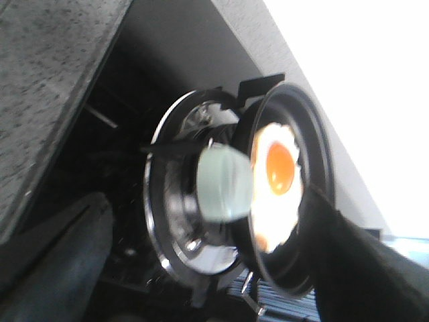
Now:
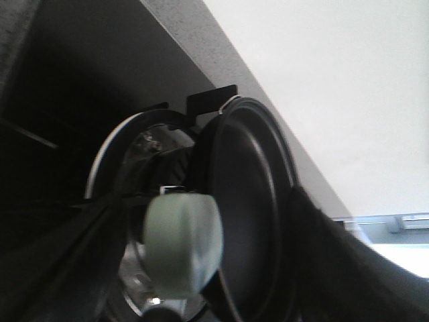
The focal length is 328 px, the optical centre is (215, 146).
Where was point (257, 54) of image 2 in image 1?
[311, 54]
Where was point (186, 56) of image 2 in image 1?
[243, 48]
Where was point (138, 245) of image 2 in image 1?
[185, 196]
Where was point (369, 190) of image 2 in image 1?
[416, 206]
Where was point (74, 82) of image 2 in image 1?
[151, 58]
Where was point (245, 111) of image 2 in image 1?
[288, 97]
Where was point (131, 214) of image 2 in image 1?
[183, 167]
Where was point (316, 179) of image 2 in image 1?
[360, 186]
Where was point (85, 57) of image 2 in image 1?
[162, 39]
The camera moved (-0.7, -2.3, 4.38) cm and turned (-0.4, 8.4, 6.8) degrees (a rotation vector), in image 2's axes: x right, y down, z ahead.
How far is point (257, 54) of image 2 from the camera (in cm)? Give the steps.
Same point in image 1: (311, 54)
Lens distortion: small
With the camera's turn undone = (311, 54) rotated by (0.4, -8.4, -6.8) degrees = (250, 47)
Disparity in x = 250 - 257 = -7 px, too small to triangulate
Depth by eye ≈ 48.1 cm
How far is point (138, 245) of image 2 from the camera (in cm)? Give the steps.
Same point in image 1: (185, 196)
Lens distortion: small
With the camera's turn undone = (185, 196) rotated by (0.4, -8.4, -6.8) degrees = (142, 201)
Disparity in y = 201 - 245 = -44 px
Pixels from centre = 201 - 146 = 55 px
Depth = (focal length × move down - pixels from centre × move ahead) / disparity = (328 × (-2.3) - 55 × 4.38) / (-44) = (-754.4 - 240.9) / (-44) = -995.3 / (-44) = 22.6 cm
